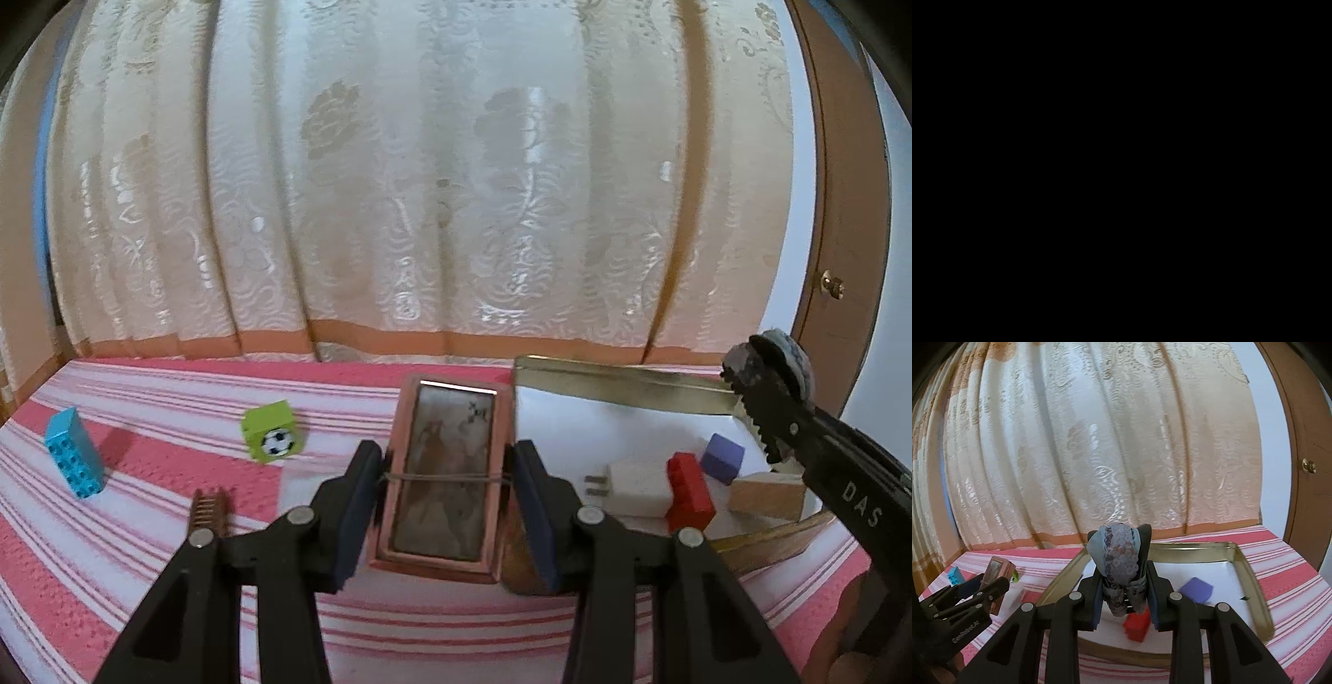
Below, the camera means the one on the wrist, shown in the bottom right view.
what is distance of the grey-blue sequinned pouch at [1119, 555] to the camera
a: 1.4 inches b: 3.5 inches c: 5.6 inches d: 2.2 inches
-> b
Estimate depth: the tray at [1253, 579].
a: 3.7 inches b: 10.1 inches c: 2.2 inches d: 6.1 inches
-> d
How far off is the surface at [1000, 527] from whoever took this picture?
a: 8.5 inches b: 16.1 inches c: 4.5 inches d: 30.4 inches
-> b
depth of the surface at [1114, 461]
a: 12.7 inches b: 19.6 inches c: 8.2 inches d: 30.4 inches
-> a
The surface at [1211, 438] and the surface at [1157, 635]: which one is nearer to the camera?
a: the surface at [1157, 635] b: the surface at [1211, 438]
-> a
